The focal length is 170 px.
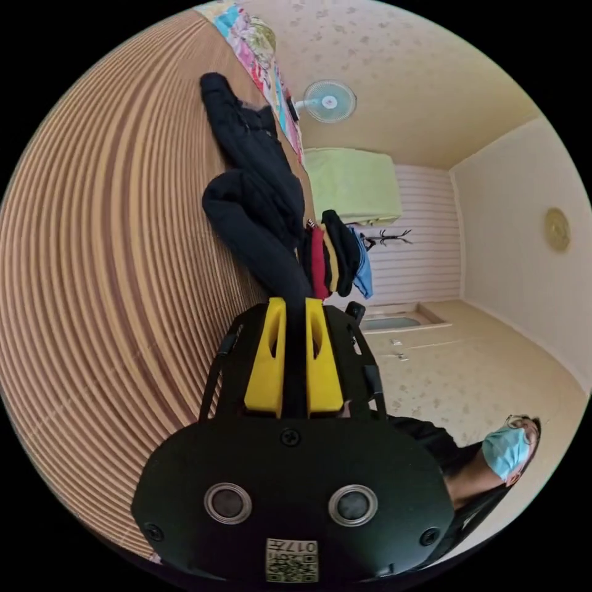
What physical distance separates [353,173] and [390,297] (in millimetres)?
1821

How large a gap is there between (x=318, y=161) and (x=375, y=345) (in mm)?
2182

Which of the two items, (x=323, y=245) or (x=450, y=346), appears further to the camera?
(x=450, y=346)

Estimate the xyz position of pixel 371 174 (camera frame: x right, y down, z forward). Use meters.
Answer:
(0.892, -1.558, 1.673)

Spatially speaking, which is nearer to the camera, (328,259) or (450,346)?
(328,259)

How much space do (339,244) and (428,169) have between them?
2.702 metres

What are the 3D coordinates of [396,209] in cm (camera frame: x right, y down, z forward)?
(122.3, -115.2, 178.0)

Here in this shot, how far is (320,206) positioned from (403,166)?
1.585 metres

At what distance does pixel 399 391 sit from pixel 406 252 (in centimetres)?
198.6

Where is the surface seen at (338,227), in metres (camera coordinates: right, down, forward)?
(0.197, -0.361, 0.788)

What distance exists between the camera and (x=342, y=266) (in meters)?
0.774

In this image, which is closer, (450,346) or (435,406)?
(435,406)

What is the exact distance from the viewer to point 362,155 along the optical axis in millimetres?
1592

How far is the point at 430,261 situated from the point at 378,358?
6.061 feet

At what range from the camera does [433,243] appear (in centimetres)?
208.1

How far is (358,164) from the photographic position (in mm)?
1637

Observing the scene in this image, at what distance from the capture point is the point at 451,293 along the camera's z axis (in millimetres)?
2229

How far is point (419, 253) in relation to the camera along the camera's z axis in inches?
85.35

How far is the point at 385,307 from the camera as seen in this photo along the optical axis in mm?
2506

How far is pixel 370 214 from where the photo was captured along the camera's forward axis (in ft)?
6.083

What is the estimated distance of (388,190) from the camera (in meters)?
1.720
